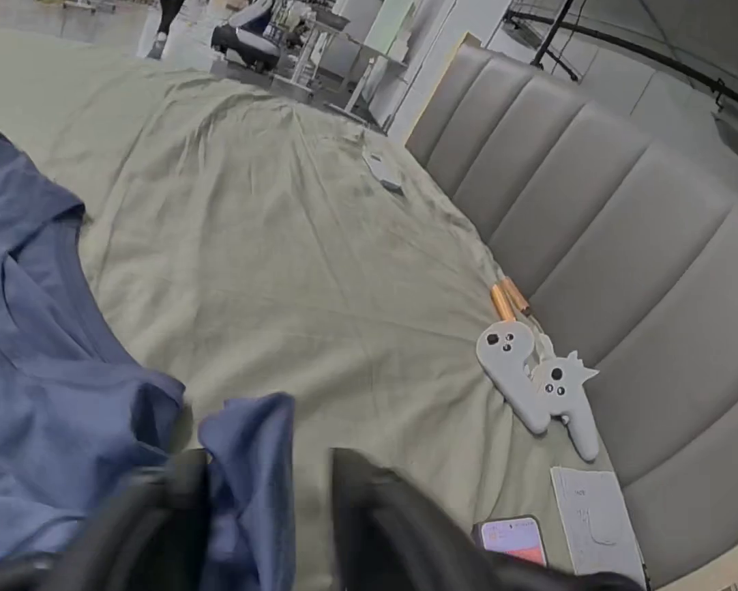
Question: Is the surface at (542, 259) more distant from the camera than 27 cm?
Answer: yep

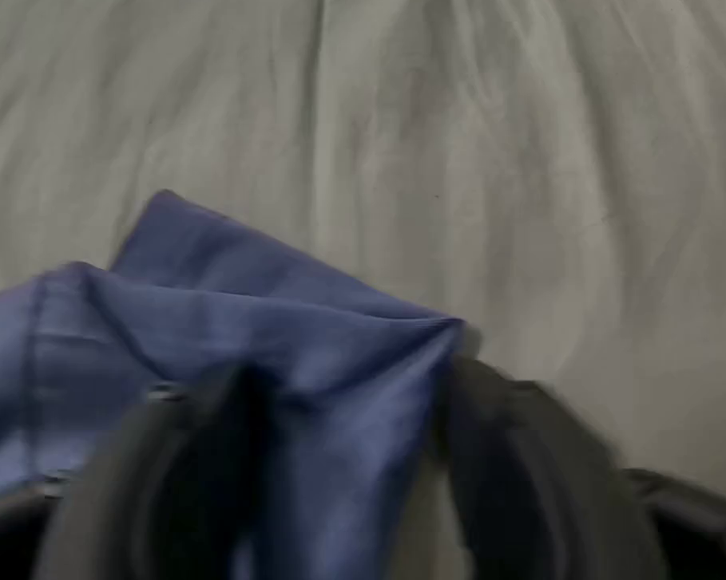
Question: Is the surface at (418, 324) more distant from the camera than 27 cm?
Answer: nope

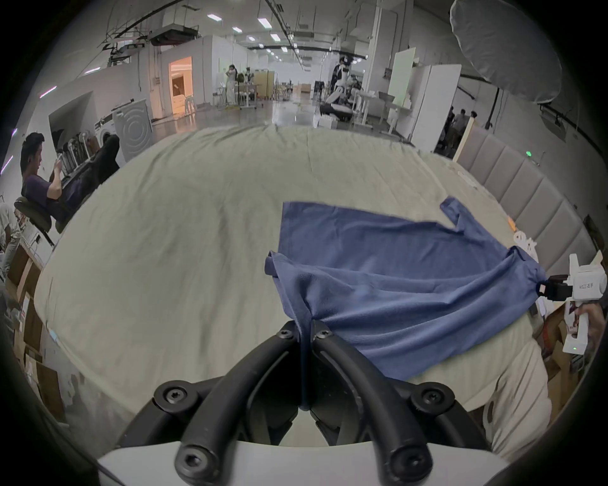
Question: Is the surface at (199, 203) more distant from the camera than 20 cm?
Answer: yep

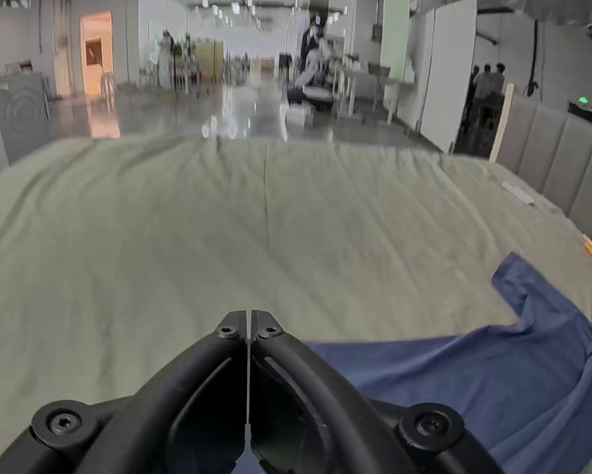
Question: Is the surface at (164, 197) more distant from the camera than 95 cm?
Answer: nope

